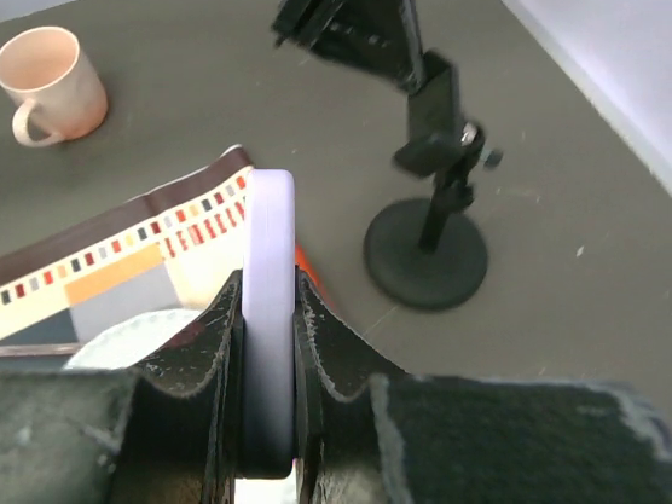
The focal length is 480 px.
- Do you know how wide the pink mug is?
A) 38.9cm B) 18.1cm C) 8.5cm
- C
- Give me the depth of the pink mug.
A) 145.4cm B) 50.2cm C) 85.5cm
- B
